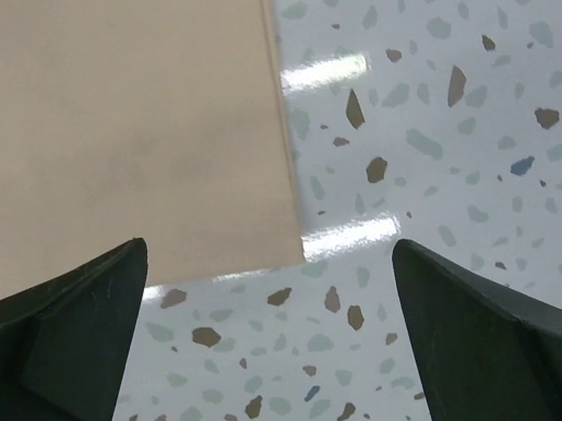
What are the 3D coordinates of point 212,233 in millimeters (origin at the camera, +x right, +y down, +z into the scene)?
(-49, 16, 302)

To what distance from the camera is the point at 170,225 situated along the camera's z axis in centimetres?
29.8

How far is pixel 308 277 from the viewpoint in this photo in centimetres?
31.7

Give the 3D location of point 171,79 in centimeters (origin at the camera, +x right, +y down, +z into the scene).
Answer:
(-7.2, -8.6, 27.8)

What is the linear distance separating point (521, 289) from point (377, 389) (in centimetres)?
13.7

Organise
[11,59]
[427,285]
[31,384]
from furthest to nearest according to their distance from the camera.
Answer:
[11,59]
[427,285]
[31,384]

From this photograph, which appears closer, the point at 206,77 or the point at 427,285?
the point at 427,285

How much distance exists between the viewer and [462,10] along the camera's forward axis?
0.289 metres

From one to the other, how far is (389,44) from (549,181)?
0.527 feet

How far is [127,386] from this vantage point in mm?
319

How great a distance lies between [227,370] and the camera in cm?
32.5

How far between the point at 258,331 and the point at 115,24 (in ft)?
0.762

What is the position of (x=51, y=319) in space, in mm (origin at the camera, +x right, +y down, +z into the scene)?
(-46, 22, 86)

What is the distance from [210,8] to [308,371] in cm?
26.9

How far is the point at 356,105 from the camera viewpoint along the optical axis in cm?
29.5

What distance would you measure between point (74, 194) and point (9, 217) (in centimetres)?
4.6

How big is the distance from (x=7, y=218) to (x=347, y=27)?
0.261 metres

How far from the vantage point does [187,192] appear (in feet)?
0.966

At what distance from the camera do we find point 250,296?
315 millimetres

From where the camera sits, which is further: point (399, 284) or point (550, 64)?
point (550, 64)

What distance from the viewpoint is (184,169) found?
29.1cm

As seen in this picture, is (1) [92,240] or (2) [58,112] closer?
(2) [58,112]

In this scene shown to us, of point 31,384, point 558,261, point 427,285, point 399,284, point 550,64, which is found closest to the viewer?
point 31,384
